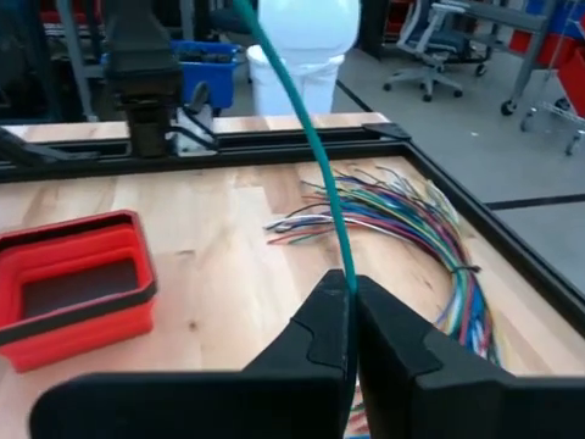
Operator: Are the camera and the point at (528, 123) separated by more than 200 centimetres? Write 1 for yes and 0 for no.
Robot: 1
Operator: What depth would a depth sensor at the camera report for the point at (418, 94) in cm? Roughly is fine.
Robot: 337 centimetres
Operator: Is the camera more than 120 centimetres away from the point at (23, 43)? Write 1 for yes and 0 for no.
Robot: 1
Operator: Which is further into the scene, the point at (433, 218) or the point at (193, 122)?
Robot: the point at (193, 122)
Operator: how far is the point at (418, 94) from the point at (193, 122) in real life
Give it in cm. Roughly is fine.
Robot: 322 centimetres
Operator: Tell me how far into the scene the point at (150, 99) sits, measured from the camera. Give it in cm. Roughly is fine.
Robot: 49 centimetres
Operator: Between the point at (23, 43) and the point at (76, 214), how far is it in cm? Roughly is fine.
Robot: 213 centimetres
